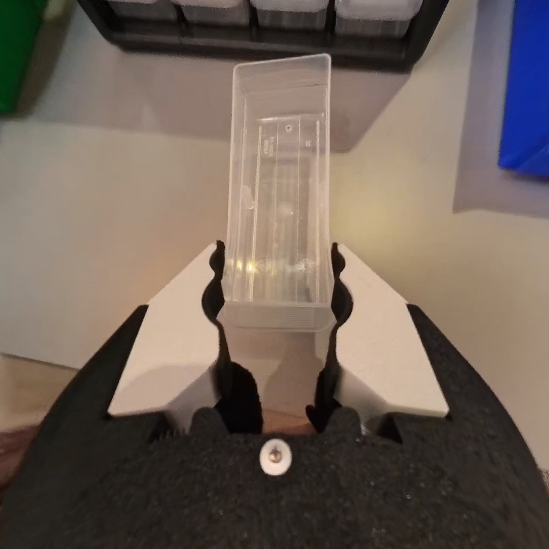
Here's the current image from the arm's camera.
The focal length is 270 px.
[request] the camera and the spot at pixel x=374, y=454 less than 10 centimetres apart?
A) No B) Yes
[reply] B)
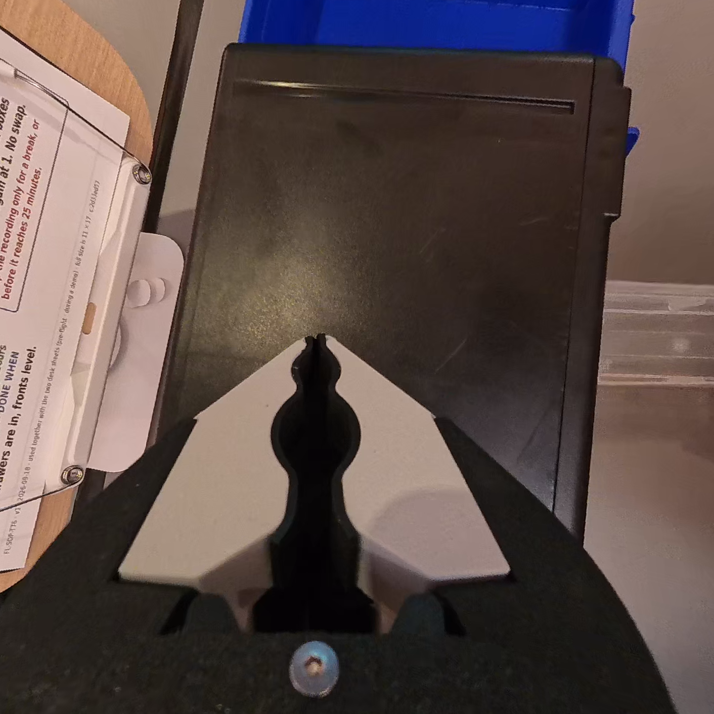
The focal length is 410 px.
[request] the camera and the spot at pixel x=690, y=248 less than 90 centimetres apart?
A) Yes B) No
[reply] A)
